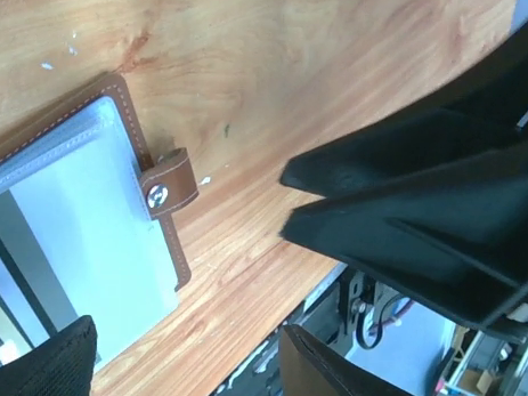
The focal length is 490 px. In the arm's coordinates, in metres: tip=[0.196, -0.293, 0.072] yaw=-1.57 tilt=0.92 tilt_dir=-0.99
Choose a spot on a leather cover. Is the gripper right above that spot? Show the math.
Leather cover: pixel (170, 172)
Going straight down, the gripper lands at: (86, 276)
Gap right in the picture ≈ 0.041 m
Gap up in the picture ≈ 0.032 m
Picture right, in the arm's axes = (cos(yaw), sin(yaw)) = (cos(-1.57), sin(-1.57)) = (0.001, -1.000)
Picture up, in the arm's axes = (-sin(yaw), cos(yaw)) = (1.000, 0.001)
Move = gap right × picture right + gap up × picture up = 0.041 × (0.001, -1.000) + 0.032 × (1.000, 0.001) = (0.032, -0.041) m
Target = tip + move = (0.196, -0.293) + (0.032, -0.041) = (0.228, -0.334) m
Length of the move = √(0.032² + (-0.041)²) = 0.052 m
Lined up (within 0.02 m)? 0.052 ≥ 0.02, so no
